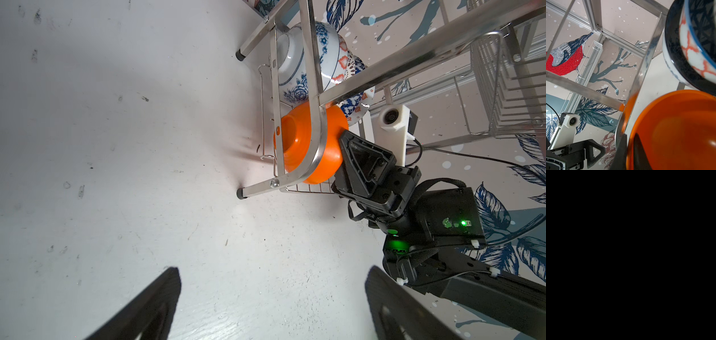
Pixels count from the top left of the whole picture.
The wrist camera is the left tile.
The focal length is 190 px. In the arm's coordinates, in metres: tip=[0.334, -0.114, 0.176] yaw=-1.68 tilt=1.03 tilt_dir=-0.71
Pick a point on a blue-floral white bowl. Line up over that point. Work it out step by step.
Blue-floral white bowl: at (291, 52)
Going straight down, the gripper lands at: (163, 254)
Gap right in the picture: about 0.082 m
Gap up in the picture: about 0.229 m
Picture right, in the arm's axes = (cos(yaw), sin(yaw)) = (cos(-1.68), sin(-1.68)) = (-0.109, -0.994)
Picture up, in the arm's axes = (-sin(yaw), cos(yaw)) = (0.994, -0.109)
Move = gap right * picture right + gap up * picture up = 0.082 * (-0.109, -0.994) + 0.229 * (0.994, -0.109) = (0.219, -0.106) m
New position = tip + move = (0.334, -0.114) + (0.219, -0.106) = (0.553, -0.220) m
Distance to move = sqrt(0.219^2 + (-0.106)^2) = 0.243 m
Lined up before the move (within 0.02 m)? 0.243 >= 0.02, so no
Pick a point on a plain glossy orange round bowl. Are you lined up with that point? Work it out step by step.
Plain glossy orange round bowl: at (298, 137)
Going straight down, the gripper lands at: (163, 254)
Gap right in the picture: about 0.092 m
Gap up in the picture: about 0.118 m
Picture right, in the arm's axes = (cos(yaw), sin(yaw)) = (cos(-1.68), sin(-1.68)) = (-0.109, -0.994)
Picture up, in the arm's axes = (-sin(yaw), cos(yaw)) = (0.994, -0.109)
Move = gap right * picture right + gap up * picture up = 0.092 * (-0.109, -0.994) + 0.118 * (0.994, -0.109) = (0.107, -0.104) m
New position = tip + move = (0.334, -0.114) + (0.107, -0.104) = (0.441, -0.218) m
Distance to move = sqrt(0.107^2 + (-0.104)^2) = 0.149 m
Lined up (within 0.02 m)? 0.149 >= 0.02, so no
